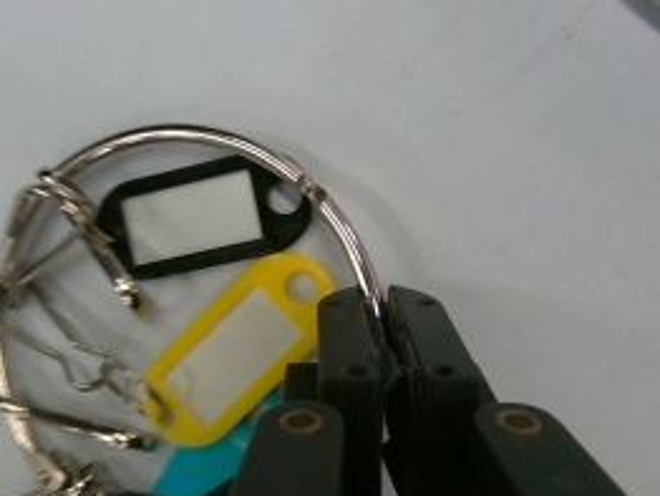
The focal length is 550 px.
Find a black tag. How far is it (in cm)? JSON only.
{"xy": [202, 225], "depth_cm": 11.6}
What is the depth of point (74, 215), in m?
0.117
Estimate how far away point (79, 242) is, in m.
0.121
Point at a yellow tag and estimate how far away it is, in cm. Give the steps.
Location: (230, 353)
Edges: (156, 427), (323, 267)
Size in pixels = √((323 − 156)² + (427 − 267)²) = 231 px
Actual size ≈ 4.8 cm
Distance = focal length × actual size / size in pixels = 550 × 4.8 / 231 = 11.4 cm
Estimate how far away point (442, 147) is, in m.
0.112
